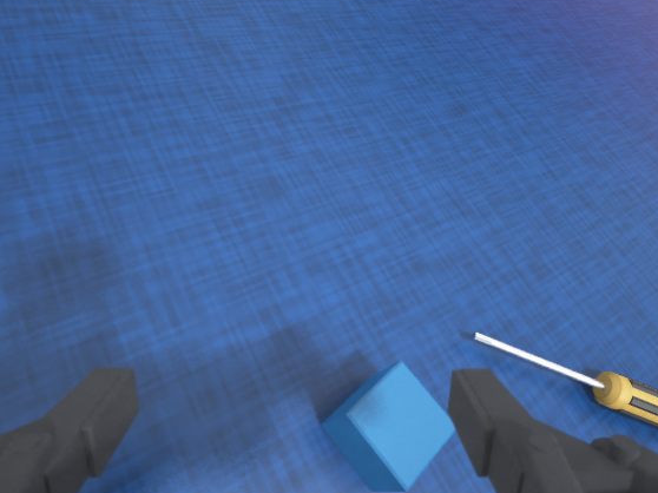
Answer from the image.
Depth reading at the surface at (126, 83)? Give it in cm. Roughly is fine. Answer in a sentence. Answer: I'd estimate 26 centimetres.
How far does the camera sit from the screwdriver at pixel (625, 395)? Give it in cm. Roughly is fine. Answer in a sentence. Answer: I'd estimate 23 centimetres.
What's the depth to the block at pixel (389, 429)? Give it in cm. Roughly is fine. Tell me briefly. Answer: 17 centimetres, roughly.
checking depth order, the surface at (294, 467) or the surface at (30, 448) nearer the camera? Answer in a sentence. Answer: The surface at (30, 448) is in front.
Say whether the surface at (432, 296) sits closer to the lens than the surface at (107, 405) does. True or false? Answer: false
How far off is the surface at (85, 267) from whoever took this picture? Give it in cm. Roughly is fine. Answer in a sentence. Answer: I'd estimate 20 centimetres.
